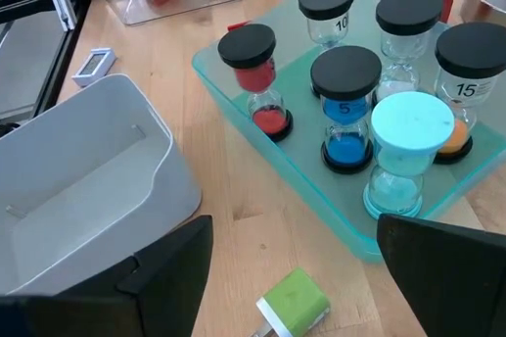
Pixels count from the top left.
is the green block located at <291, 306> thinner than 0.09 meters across Yes.
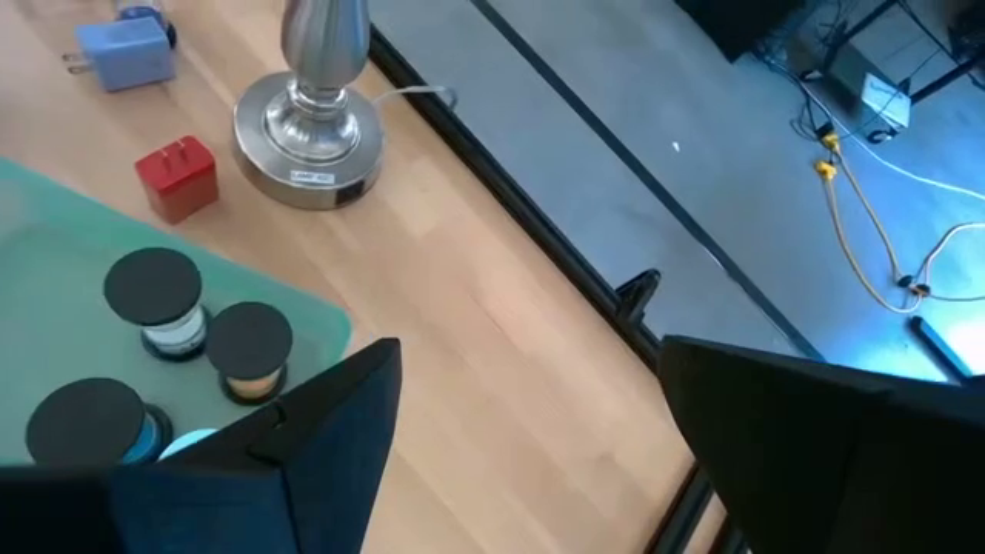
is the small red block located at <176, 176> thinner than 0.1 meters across Yes.
